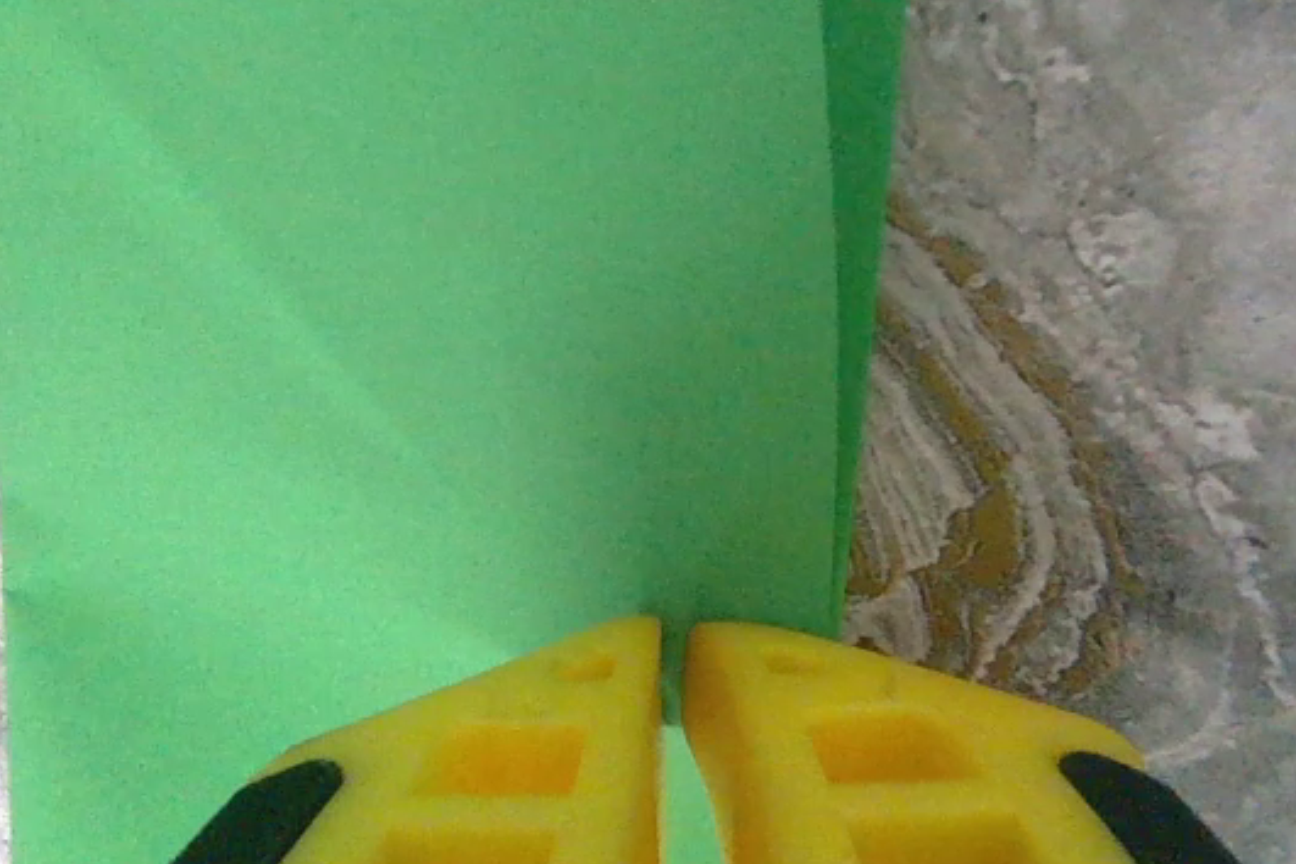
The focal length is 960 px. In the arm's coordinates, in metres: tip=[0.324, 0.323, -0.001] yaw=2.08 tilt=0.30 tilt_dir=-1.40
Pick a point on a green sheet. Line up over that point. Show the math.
Green sheet: pixel (406, 198)
Going straight down, the gripper lands at: (709, 657)
Offset right in the picture: about -0.024 m
Offset up in the picture: about 0.047 m
Picture right, in the arm's axes = (cos(yaw), sin(yaw)) = (cos(2.08), sin(2.08)) = (-0.487, 0.873)
Picture up, in the arm's axes = (-sin(yaw), cos(yaw)) = (-0.873, -0.487)
Move = offset right * picture right + offset up * picture up = -0.024 * (-0.487, 0.873) + 0.047 * (-0.873, -0.487) = (-0.029, -0.044) m
New position = tip + move = (0.324, 0.323) + (-0.029, -0.044) = (0.295, 0.279) m
Length of the move = sqrt((-0.029)^2 + (-0.044)^2) = 0.053 m
Lined up already (within 0.02 m)? 0.053 >= 0.02, so no
